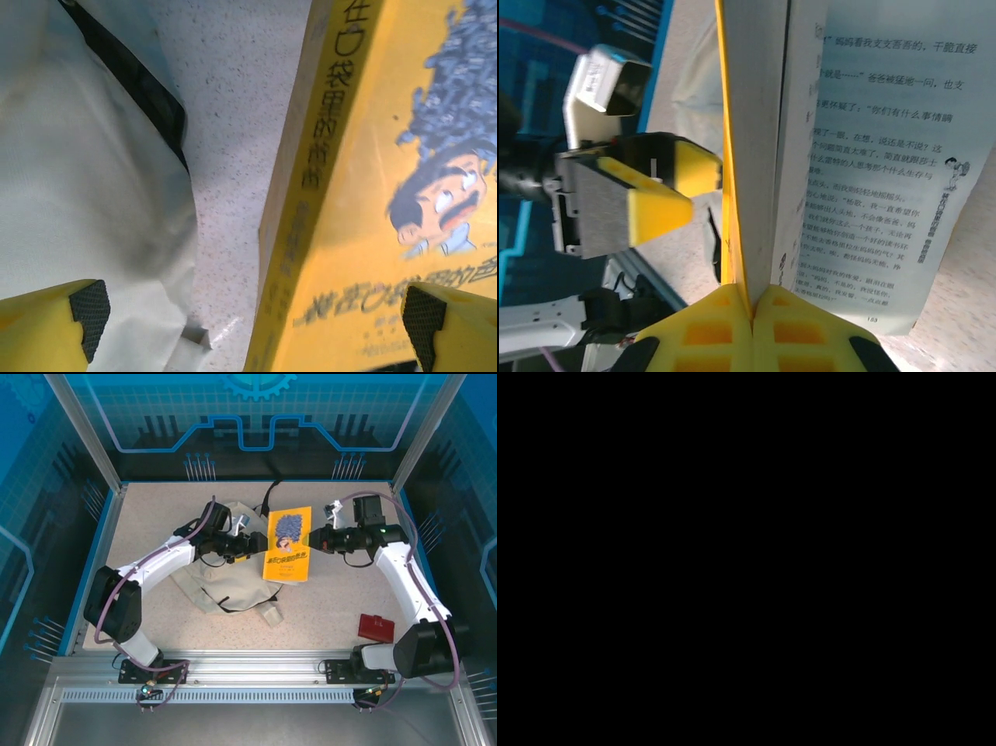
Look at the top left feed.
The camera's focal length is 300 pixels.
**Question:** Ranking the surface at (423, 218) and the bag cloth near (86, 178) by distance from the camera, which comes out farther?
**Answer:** The bag cloth near (86, 178).

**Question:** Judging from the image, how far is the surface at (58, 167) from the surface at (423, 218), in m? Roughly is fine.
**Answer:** Around 0.16 m.

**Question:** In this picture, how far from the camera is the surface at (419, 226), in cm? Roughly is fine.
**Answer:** Around 11 cm.

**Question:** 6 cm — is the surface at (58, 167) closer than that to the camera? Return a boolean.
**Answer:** False

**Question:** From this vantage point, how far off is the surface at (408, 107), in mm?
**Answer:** Around 88 mm.

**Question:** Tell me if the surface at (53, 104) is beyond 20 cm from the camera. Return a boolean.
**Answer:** False

